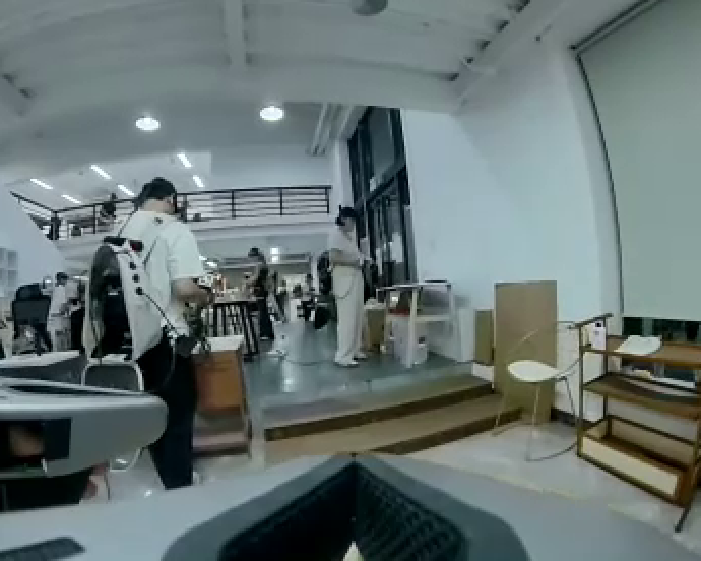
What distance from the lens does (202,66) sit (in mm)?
1991

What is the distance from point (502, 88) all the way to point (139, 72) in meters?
2.853

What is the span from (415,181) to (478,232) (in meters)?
1.371

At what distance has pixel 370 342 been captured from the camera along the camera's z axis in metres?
3.671

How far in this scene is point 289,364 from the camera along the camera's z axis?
317.3cm

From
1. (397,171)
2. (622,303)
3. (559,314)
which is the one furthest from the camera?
(397,171)

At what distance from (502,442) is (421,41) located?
9.761 ft

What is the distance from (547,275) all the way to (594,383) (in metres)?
0.827

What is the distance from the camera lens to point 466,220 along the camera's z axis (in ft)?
9.218

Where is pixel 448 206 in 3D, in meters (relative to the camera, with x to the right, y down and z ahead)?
(1.013, -0.780, 3.087)

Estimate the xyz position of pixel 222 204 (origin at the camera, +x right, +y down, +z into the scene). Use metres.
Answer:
(-2.161, -1.306, 4.937)

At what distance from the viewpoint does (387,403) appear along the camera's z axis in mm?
2132

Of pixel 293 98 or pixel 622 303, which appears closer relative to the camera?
pixel 622 303

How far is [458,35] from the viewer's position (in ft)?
6.519

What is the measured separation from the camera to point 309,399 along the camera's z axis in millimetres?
2283

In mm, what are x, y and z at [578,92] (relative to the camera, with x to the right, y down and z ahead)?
(1478, -1256, 1577)

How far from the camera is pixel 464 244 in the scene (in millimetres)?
2879

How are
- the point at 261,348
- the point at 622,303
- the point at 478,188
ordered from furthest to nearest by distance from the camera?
the point at 261,348, the point at 478,188, the point at 622,303

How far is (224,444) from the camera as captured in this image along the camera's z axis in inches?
71.64

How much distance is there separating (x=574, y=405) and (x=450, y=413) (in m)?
0.863

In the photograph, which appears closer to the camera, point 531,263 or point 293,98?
point 531,263

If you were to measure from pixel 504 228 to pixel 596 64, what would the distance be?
1.383m

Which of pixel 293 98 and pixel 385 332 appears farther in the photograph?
pixel 385 332
